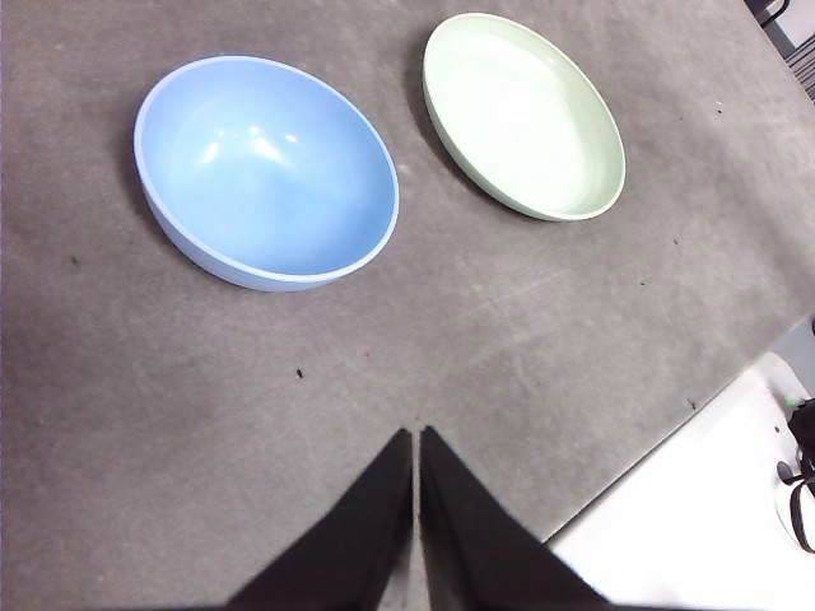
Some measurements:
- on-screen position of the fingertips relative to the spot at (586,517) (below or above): above
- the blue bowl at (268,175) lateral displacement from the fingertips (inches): 4 left
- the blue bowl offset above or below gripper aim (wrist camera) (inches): 1 up
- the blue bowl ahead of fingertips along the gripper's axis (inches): 10
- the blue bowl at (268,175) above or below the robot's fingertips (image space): above
